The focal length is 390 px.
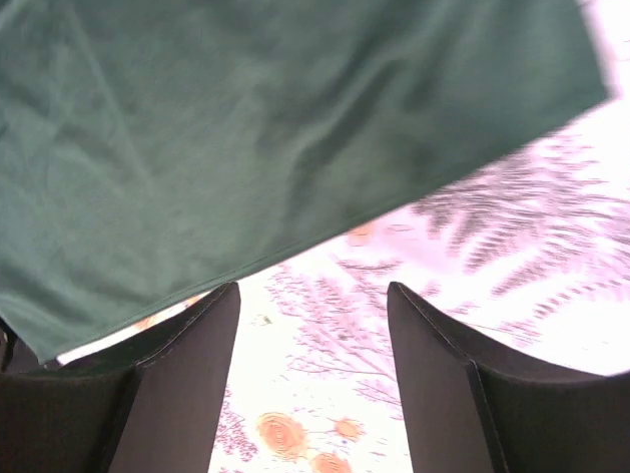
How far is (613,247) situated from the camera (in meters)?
0.18

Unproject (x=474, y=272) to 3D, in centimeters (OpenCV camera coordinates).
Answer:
(8.2, 1.8, 20.1)

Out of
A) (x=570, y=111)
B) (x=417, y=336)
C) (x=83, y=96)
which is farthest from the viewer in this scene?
(x=83, y=96)

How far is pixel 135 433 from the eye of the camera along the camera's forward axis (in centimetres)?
6.6

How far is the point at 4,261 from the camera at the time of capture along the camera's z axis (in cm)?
35.3

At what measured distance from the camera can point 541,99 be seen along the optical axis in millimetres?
174

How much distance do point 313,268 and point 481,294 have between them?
9.3cm

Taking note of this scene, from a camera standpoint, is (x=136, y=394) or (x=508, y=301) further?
(x=508, y=301)

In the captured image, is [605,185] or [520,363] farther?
[605,185]

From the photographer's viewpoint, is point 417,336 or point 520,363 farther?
point 417,336

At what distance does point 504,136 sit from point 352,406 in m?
0.18

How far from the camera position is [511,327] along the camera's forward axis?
0.657 feet

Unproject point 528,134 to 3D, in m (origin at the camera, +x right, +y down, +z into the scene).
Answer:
(0.097, -0.046, 0.179)

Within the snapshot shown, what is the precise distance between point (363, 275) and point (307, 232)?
4.0cm

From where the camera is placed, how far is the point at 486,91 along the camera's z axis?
18.1 centimetres

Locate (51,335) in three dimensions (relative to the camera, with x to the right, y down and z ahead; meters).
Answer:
(-0.237, 0.089, 0.350)

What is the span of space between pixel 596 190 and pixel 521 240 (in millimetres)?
37

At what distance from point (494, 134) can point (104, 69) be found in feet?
0.81

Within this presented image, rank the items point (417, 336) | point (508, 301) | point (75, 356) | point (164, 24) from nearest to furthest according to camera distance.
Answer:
point (417, 336) < point (508, 301) < point (164, 24) < point (75, 356)

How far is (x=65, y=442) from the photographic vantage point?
0.05 m

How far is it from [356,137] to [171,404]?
0.533 feet

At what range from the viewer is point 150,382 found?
71 mm

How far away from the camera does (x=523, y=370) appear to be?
6.9cm
